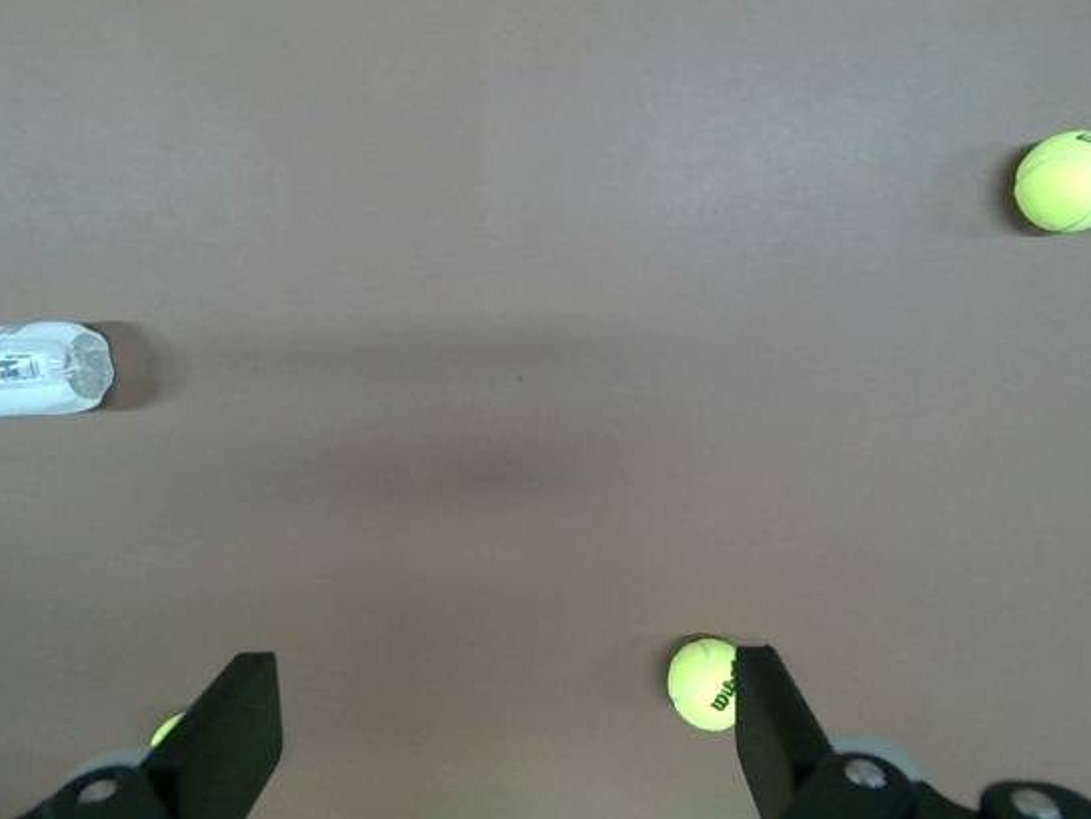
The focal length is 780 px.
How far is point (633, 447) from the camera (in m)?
0.625
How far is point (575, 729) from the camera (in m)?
0.681
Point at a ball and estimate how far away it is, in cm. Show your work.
Pixel: (1077, 175)
Opposite edges: (1073, 133), (1073, 231)
Apparent span = 231 − 133 = 98 px
Physical span ≈ 6.5 cm
Depth = focal length × physical span / apparent span = 780 × 6.5 / 98 = 51.7 cm
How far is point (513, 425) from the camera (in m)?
0.631
